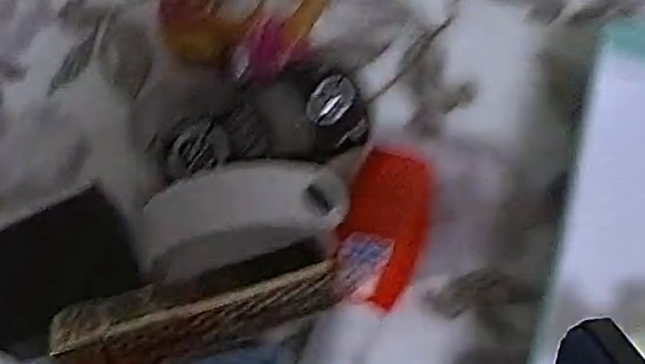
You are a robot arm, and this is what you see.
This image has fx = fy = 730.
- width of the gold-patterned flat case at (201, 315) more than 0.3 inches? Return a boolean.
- true
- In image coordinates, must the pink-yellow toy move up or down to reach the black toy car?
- down
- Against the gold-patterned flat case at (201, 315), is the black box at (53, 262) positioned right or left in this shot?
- left
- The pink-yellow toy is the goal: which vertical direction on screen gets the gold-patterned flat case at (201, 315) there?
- up
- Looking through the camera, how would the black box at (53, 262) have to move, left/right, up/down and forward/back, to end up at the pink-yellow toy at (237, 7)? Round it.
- right 2 inches, then up 3 inches, then forward 2 inches
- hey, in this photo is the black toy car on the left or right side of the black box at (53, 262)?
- right
